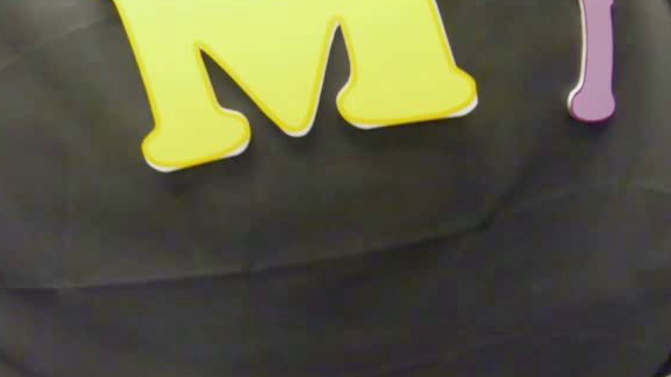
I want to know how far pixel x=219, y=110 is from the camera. About 37.3 centimeters
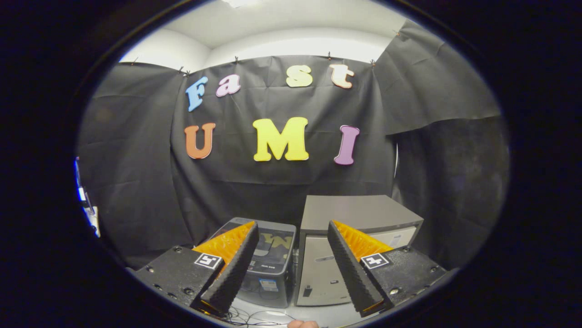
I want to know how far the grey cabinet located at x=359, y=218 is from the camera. About 39.4 centimeters
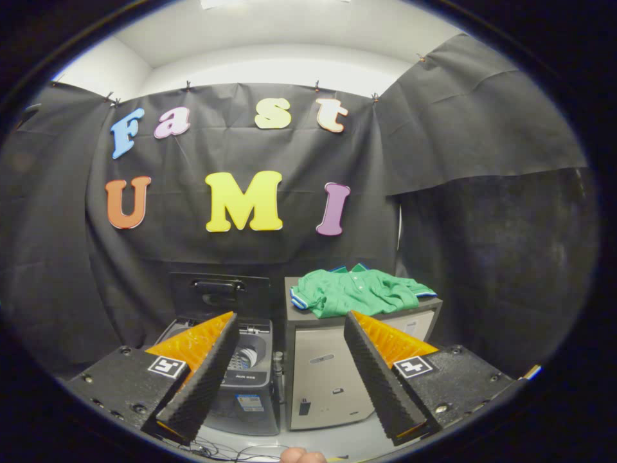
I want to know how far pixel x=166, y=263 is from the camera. About 86.7 centimeters
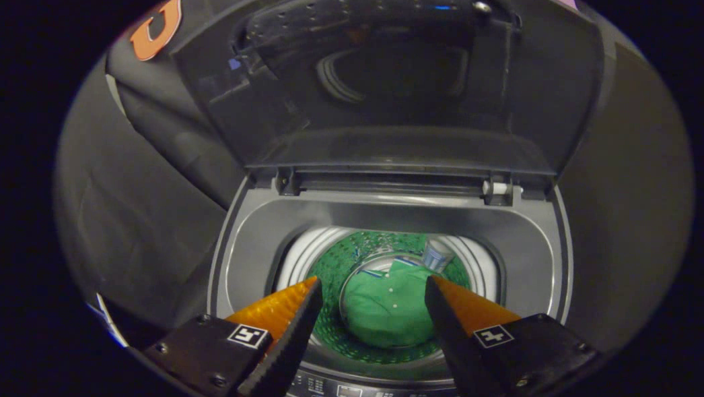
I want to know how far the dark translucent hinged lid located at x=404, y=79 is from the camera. About 13.5 centimeters
